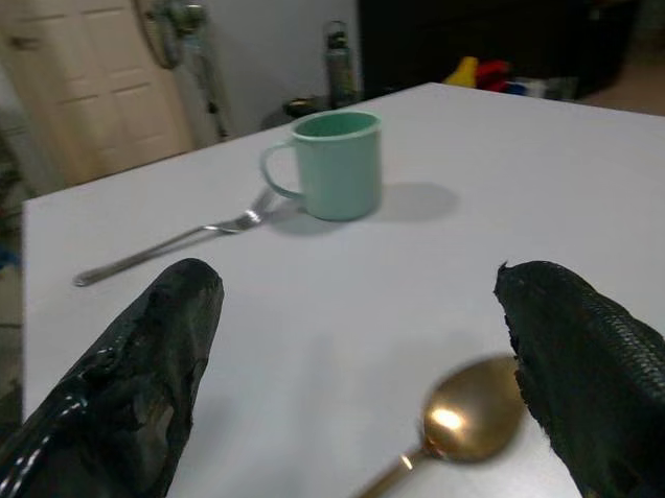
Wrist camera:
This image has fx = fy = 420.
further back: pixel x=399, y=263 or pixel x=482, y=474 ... pixel x=399, y=263
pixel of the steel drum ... no steel drum in this image
